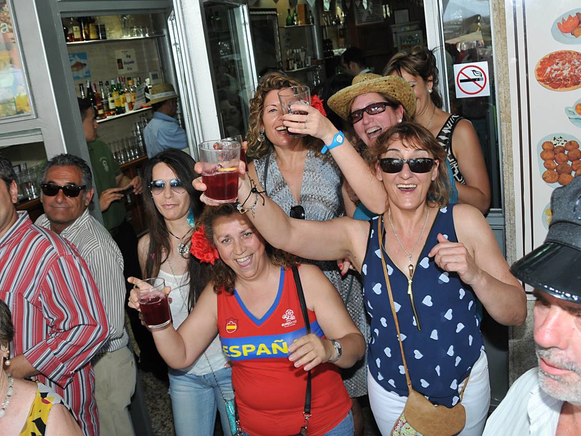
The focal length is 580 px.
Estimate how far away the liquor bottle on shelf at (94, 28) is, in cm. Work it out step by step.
Opposite edges: (92, 16), (93, 40)
Physical size ≈ 24.2 cm
Apparent size = sqrt((93 - 92)^2 + (40 - 16)^2) = 24 px
Depth = focal length * physical size / apparent size = 580 * 24.2 / 24 = 584.8 cm
